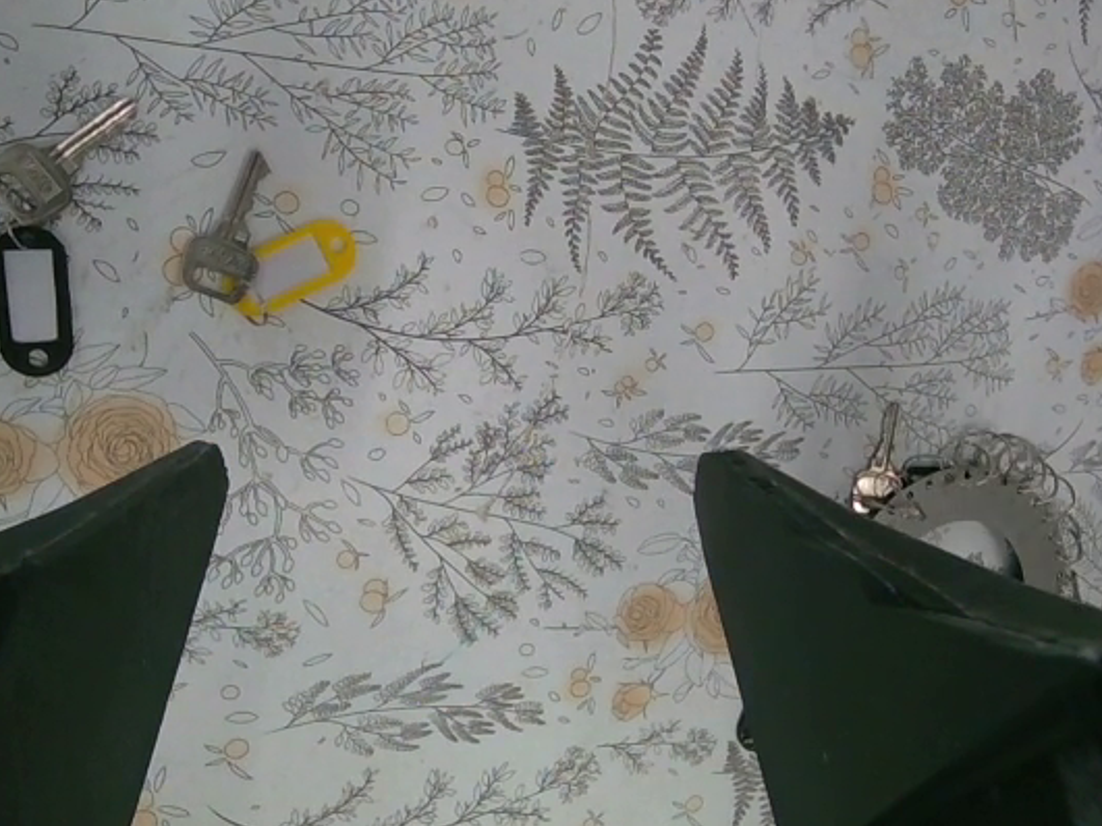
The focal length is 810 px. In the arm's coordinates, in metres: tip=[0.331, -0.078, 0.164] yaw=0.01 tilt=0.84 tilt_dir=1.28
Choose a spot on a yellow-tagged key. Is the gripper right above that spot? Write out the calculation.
Yellow-tagged key: pixel (308, 260)
Where the gripper would land: (329, 380)
Error right in the picture ≈ -0.008 m
Error up in the picture ≈ 0.043 m
Picture right, in the arm's axes = (cos(yaw), sin(yaw)) = (cos(0.01), sin(0.01)) = (1.000, 0.010)
Picture up, in the arm's axes = (-sin(yaw), cos(yaw)) = (-0.010, 1.000)
Move = error right × picture right + error up × picture up = -0.008 × (1.000, 0.010) + 0.043 × (-0.010, 1.000) = (-0.008, 0.043) m
New position = tip + move = (0.331, -0.078) + (-0.008, 0.043) = (0.323, -0.035) m
Length of the move = √((-0.008)² + 0.043²) = 0.044 m
Lined up (within 0.02 m)? 0.044 ≥ 0.02, so no
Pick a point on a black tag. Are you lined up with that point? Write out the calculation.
Black tag: pixel (30, 264)
Where the gripper would land: (329, 380)
Error right in the picture ≈ -0.096 m
Error up in the picture ≈ 0.041 m
Picture right, in the arm's axes = (cos(yaw), sin(yaw)) = (cos(0.01), sin(0.01)) = (1.000, 0.010)
Picture up, in the arm's axes = (-sin(yaw), cos(yaw)) = (-0.010, 1.000)
Move = error right × picture right + error up × picture up = -0.096 × (1.000, 0.010) + 0.041 × (-0.010, 1.000) = (-0.096, 0.040) m
New position = tip + move = (0.331, -0.078) + (-0.096, 0.040) = (0.235, -0.038) m
Length of the move = √((-0.096)² + 0.040²) = 0.104 m
Lined up (within 0.02 m)? 0.104 ≥ 0.02, so no
